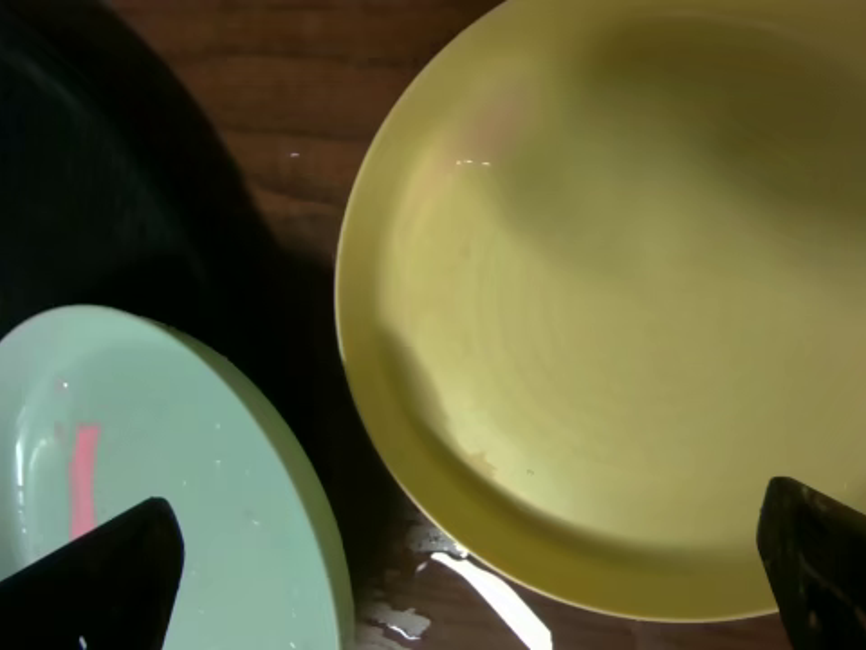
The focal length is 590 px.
Point the gripper at the yellow plate near (688, 262): going by the camera picture, up or down?
Answer:
up
Forward gap along the gripper's pointing direction between gripper tips and the yellow plate near (688, 262)?
Answer:
approx. 9.3 cm
Measure the sideways offset of the yellow plate near (688, 262) from the jaws.
Answer:
6.9 cm right
